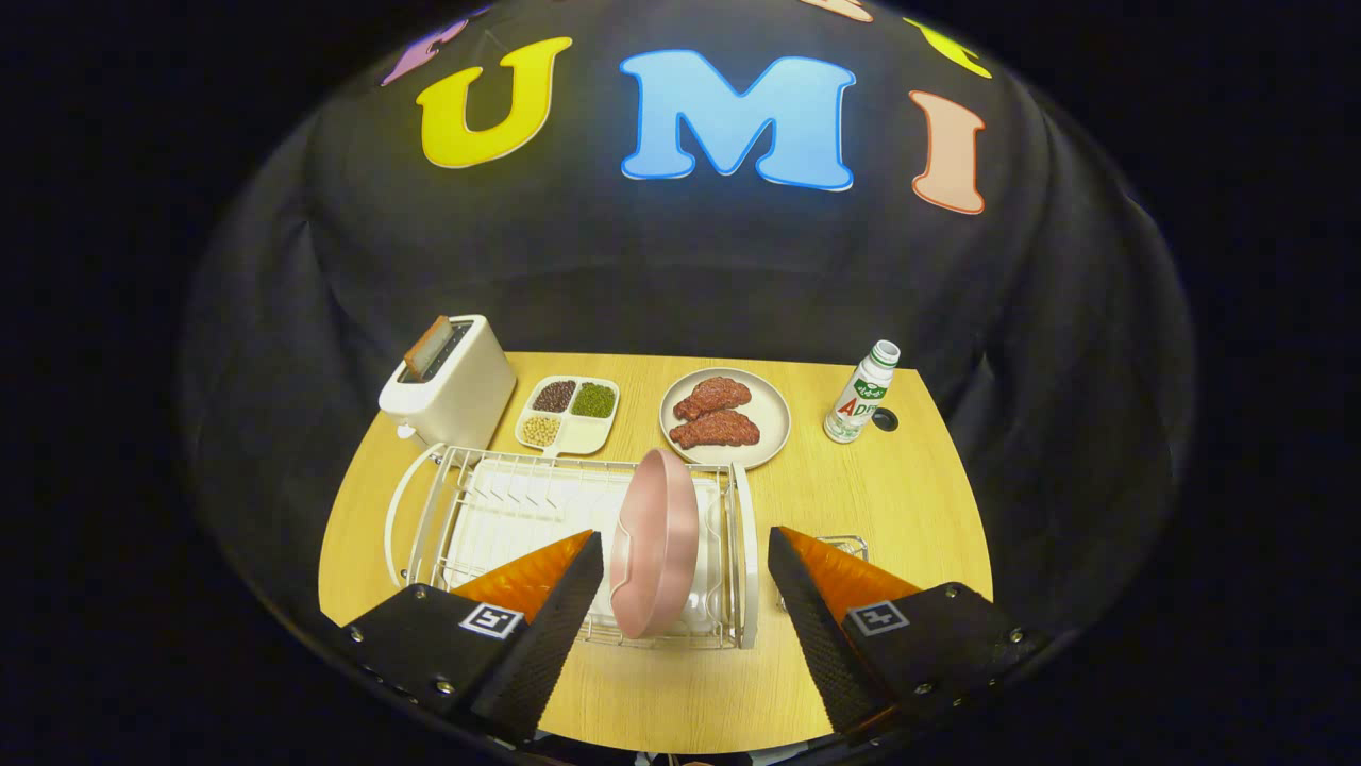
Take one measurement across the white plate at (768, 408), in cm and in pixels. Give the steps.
Physical size ≈ 20.6 cm
Edge pixels: (659, 410), (790, 423)
Size in the image = √((790 − 659)² + (423 − 410)²) = 132 px
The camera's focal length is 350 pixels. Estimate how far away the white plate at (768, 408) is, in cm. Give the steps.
Depth = focal length × physical size / size in the image = 350 × 20.6 / 132 = 54.6 cm
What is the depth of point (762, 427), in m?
0.53
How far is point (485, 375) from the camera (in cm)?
48.9
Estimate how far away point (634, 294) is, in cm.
58.8
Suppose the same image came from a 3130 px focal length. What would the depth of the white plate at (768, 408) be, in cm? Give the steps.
Depth = focal length × physical size / size in the image = 3130 × 20.6 / 132 = 488.5 cm
